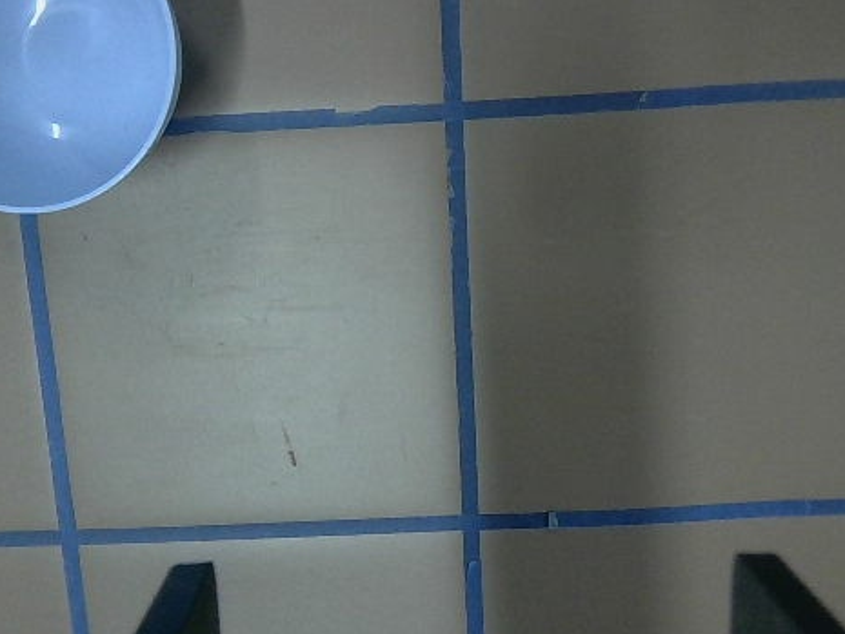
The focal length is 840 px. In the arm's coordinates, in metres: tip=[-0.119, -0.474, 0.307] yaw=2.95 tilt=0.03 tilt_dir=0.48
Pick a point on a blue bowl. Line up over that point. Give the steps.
Blue bowl: pixel (20, 44)
Where the gripper would land: (442, 303)
Gap right in the image ≈ -0.221 m
Gap up in the image ≈ 0.146 m
Image right, in the arm's axes = (cos(yaw), sin(yaw)) = (cos(2.95), sin(2.95)) = (-0.982, 0.190)
Image up, in the arm's axes = (-sin(yaw), cos(yaw)) = (-0.190, -0.982)
Move = gap right * image right + gap up * image up = -0.221 * (-0.982, 0.190) + 0.146 * (-0.190, -0.982) = (0.189, -0.185) m
New position = tip + move = (-0.119, -0.474) + (0.189, -0.185) = (0.070, -0.659) m
Length of the move = sqrt(0.189^2 + (-0.185)^2) = 0.264 m
Already lined up (within 0.02 m)? 0.264 >= 0.02, so no
